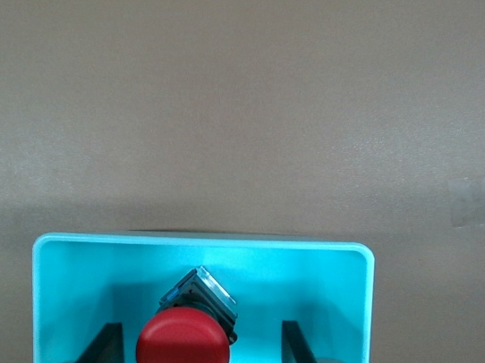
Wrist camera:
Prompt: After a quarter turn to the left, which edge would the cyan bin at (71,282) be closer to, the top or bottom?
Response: bottom

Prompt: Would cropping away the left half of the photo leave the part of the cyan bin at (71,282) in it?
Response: no

